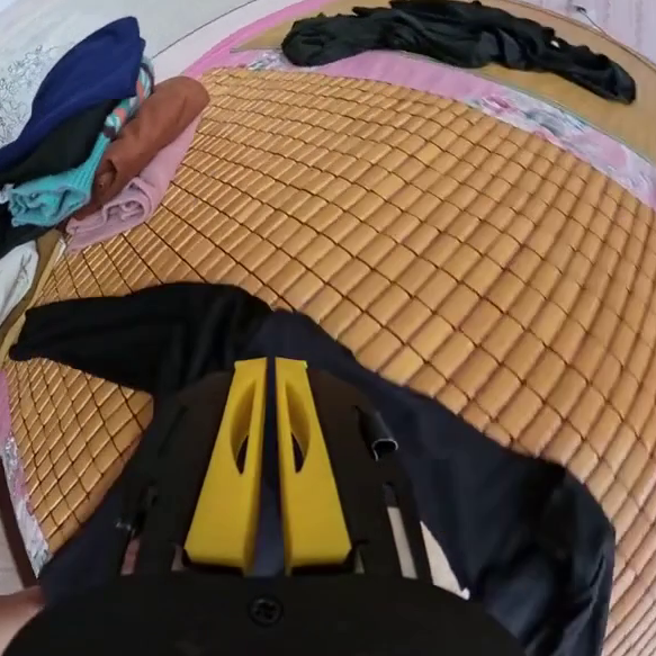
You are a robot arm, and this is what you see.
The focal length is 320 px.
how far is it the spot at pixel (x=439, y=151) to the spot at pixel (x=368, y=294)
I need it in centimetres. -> around 25.5 centimetres
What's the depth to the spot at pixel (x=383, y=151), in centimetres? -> around 42.9 centimetres
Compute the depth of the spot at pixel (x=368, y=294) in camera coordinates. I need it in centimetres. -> around 34.3 centimetres
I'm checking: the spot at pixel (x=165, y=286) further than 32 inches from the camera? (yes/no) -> no
